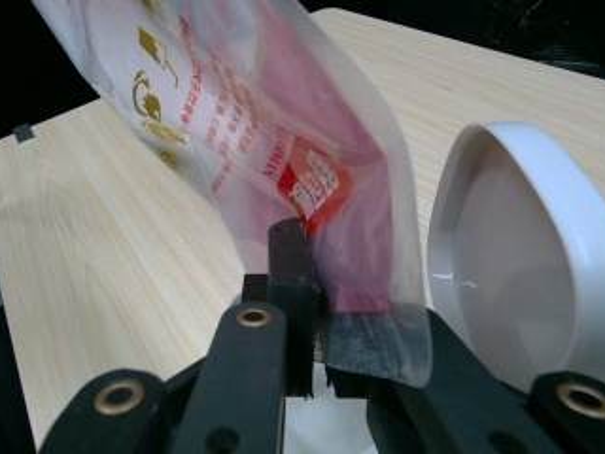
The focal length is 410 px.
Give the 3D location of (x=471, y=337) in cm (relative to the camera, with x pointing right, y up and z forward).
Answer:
(5.9, -3.9, 14.9)

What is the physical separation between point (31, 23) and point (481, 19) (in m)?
1.387

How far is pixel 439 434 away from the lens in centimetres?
5.5

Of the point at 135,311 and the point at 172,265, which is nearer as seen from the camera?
the point at 135,311

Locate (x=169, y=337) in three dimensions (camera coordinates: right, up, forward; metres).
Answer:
(-0.092, -0.076, 0.276)

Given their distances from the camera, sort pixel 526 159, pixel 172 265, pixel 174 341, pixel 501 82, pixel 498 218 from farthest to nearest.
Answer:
1. pixel 501 82
2. pixel 172 265
3. pixel 174 341
4. pixel 498 218
5. pixel 526 159

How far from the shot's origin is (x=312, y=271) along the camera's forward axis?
8.5cm

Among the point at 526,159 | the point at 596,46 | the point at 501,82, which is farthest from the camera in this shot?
the point at 596,46

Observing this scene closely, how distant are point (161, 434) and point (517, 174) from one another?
0.104 m

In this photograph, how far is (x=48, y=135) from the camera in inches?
19.34

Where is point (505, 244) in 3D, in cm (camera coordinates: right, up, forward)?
(5.9, -0.5, 12.4)

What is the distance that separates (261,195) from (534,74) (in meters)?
0.471

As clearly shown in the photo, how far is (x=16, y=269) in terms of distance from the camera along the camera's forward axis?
334 mm

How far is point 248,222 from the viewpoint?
14.3 centimetres

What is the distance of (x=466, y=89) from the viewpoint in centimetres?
46.9

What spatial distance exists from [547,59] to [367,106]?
1.975 meters

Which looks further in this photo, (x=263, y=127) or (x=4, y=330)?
(x=4, y=330)

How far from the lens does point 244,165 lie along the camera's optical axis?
131 mm

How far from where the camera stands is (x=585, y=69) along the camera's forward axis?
5.335 ft

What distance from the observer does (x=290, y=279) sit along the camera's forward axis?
0.268 ft

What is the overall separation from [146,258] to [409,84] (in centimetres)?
35.6

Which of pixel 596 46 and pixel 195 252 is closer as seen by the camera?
pixel 195 252

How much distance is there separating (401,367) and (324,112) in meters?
0.050
